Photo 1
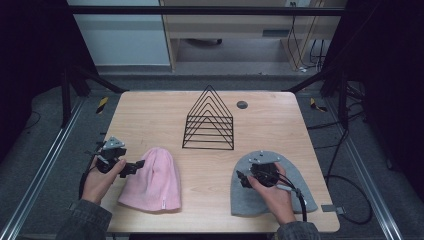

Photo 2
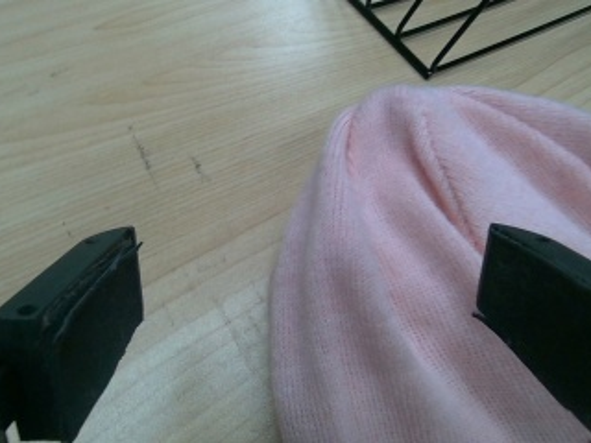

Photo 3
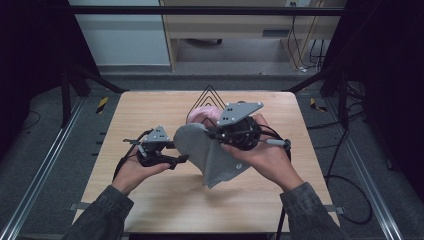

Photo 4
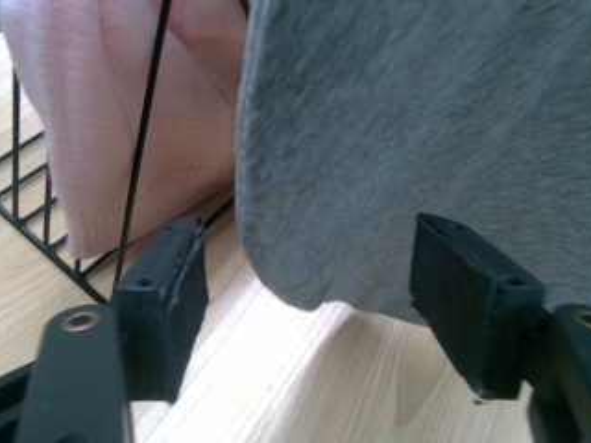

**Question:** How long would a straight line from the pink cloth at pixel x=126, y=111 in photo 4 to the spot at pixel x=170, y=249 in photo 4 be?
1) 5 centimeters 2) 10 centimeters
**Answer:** 2

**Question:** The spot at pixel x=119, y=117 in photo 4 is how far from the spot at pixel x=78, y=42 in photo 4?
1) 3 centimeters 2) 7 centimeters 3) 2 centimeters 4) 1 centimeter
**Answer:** 1

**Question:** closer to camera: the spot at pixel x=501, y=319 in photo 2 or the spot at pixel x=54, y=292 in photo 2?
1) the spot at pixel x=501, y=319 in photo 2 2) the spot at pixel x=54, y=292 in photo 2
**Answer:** 2

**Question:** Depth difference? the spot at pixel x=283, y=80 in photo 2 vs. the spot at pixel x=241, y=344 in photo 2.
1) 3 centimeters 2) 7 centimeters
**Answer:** 2

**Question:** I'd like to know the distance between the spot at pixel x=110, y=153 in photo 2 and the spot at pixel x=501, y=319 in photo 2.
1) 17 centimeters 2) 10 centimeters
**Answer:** 1

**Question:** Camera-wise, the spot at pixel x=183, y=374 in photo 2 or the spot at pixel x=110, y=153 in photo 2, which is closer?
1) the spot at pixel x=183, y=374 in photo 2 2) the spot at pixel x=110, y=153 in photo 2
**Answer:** 1

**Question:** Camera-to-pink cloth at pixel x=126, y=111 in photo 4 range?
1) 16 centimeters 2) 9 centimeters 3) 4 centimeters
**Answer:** 1

